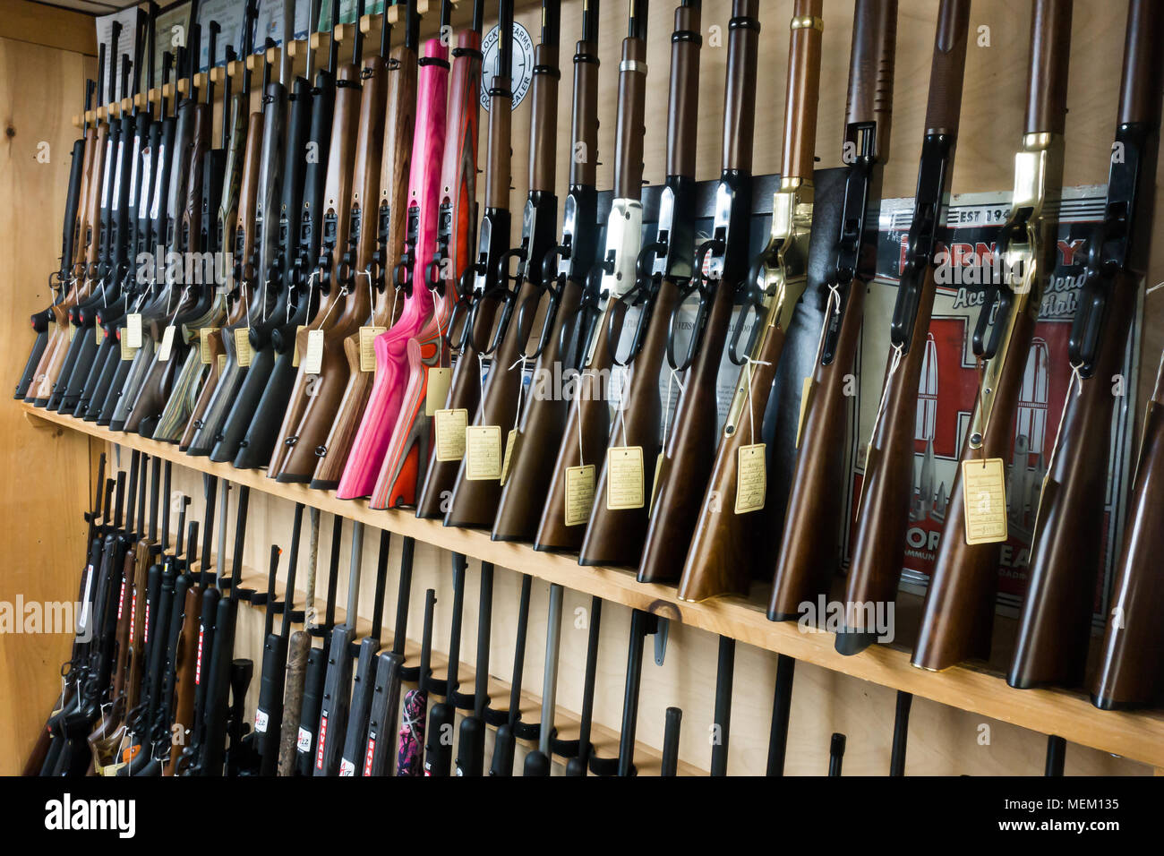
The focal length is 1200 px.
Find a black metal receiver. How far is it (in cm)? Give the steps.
Location: (1114, 241)
Opposite edges: (1082, 374), (1147, 123)
Apparent size = √((1147 - 1082)² + (374 - 123)²) = 259 px
Real size ≈ 25.7 cm
Depth = focal length × real size / apparent size = 1200 × 25.7 / 259 = 119.1 cm
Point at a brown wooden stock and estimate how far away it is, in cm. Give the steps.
Location: (368, 235)
Opposite edges: (333, 487), (403, 50)
Apparent size = √((403 - 333)² + (487 - 50)²) = 443 px
Real size ≈ 71.1 cm
Depth = focal length × real size / apparent size = 1200 × 71.1 / 443 = 192.6 cm
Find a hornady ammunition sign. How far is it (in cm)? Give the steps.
Location: (961, 382)
Opposite edges: (978, 193), (1002, 606)
Apparent size = √((1002 - 978)² + (606 - 193)²) = 414 px
Real size ≈ 47.8 cm
Depth = focal length × real size / apparent size = 1200 × 47.8 / 414 = 138.6 cm
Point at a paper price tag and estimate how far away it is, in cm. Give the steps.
Location: (984, 500)
Opposite edges: (982, 460), (986, 543)
Apparent size = √((986 - 982)² + (543 - 460)²) = 83 px
Real size ≈ 8.2 cm
Depth = focal length × real size / apparent size = 1200 × 8.2 / 83 = 118.6 cm
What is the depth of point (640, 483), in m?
1.448
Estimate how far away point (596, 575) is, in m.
1.453
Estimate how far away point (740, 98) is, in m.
1.473
